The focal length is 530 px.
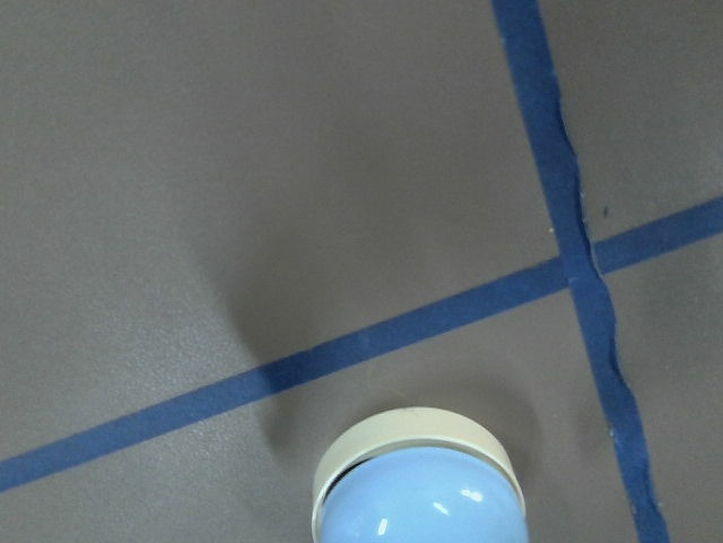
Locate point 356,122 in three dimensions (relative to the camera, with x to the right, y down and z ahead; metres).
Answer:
(-0.001, -0.039, 0.134)

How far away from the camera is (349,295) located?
0.153 meters

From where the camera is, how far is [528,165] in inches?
5.55

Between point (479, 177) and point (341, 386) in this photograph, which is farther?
point (341, 386)

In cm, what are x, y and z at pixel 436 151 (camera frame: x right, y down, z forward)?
(2.0, -3.2, 13.8)

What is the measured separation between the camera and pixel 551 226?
147mm

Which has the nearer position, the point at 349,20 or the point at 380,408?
the point at 349,20

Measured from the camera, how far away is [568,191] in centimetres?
14.4

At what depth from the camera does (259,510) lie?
0.586 ft

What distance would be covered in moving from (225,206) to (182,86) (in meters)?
0.031

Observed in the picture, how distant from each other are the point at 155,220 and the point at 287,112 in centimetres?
4.6

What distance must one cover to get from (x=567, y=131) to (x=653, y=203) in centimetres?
3.3

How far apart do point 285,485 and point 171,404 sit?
4.7cm

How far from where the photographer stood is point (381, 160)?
5.45 inches

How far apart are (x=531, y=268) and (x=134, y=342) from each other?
0.118 metres

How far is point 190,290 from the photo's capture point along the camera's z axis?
151 millimetres

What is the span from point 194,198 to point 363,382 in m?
0.073

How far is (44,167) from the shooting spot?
0.135m

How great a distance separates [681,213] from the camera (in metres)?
0.147

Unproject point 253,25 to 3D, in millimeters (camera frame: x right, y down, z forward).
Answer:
(-26, -59, 124)
